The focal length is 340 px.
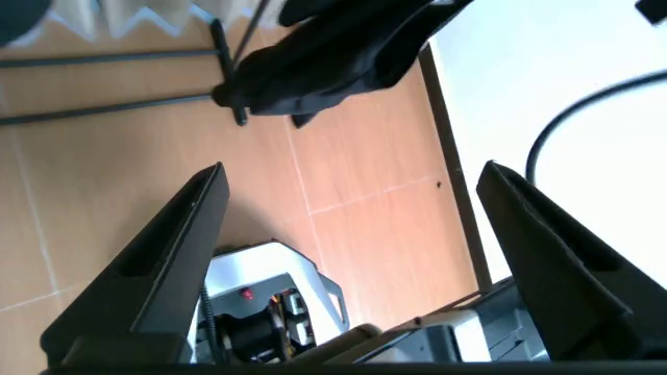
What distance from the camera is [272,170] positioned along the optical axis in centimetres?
133.8

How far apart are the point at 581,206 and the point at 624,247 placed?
0.637 feet

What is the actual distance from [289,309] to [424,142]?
1.09m

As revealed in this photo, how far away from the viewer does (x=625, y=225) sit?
1.21 metres

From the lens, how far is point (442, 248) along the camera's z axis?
1704 mm

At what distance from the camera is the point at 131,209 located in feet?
3.59

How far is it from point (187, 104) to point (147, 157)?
0.24 metres

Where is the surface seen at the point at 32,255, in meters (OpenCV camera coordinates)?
(-0.847, 0.193, 0.962)

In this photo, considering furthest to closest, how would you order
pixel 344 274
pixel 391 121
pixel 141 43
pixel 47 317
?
pixel 391 121 > pixel 344 274 > pixel 141 43 > pixel 47 317

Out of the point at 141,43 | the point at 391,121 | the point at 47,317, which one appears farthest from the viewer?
the point at 391,121

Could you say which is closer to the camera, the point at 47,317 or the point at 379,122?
the point at 47,317

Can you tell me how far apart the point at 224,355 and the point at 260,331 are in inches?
4.47

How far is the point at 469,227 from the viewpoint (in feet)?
5.79

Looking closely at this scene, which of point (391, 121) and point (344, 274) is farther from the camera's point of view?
point (391, 121)

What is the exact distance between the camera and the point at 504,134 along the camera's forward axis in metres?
1.51

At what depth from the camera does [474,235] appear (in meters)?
1.75

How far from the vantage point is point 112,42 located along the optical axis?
1.13 metres

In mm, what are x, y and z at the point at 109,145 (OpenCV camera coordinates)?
(-708, -138, 1089)

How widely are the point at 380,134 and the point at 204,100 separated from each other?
2.605 ft

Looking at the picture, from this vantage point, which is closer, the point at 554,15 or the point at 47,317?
the point at 47,317

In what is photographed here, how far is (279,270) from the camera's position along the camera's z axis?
1020mm

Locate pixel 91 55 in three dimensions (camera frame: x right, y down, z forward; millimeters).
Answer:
(-776, -432, 1097)

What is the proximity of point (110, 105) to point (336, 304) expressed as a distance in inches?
38.46
